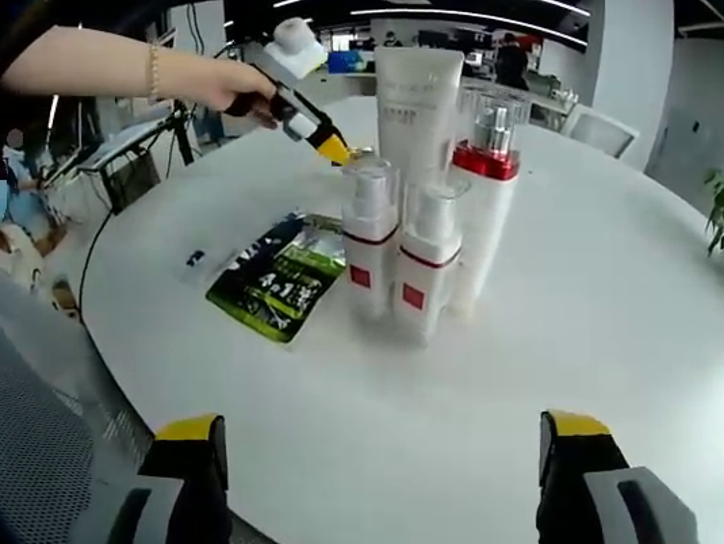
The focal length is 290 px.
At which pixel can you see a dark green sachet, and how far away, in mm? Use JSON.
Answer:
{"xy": [278, 276], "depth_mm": 259}

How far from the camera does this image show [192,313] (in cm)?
23.8

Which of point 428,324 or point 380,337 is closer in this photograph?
point 428,324

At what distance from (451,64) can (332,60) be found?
112.53 inches

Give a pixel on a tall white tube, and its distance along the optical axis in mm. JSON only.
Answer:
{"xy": [418, 110], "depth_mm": 153}

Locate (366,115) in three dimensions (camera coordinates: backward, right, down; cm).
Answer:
(-74.0, 0.5, -45.1)

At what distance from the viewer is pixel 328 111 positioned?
31.87 inches

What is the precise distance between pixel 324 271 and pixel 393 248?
10.2 centimetres

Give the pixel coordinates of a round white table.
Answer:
[657,359]

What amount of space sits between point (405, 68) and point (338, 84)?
2647mm

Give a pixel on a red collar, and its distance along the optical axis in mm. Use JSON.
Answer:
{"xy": [486, 163], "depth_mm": 142}

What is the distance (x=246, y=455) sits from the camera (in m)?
0.15

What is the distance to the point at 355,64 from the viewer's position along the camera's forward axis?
2175 mm

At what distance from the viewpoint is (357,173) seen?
146 millimetres

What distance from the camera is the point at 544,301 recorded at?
0.23 m

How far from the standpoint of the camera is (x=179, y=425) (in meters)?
0.08

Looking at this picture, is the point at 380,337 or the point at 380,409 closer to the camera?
the point at 380,409

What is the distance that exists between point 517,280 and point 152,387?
347 mm

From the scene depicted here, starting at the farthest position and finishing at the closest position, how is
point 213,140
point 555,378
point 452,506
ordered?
point 213,140 > point 555,378 > point 452,506

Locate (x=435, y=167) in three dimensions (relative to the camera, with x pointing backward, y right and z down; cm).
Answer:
(-16.8, 4.5, -6.7)

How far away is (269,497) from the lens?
0.418 feet
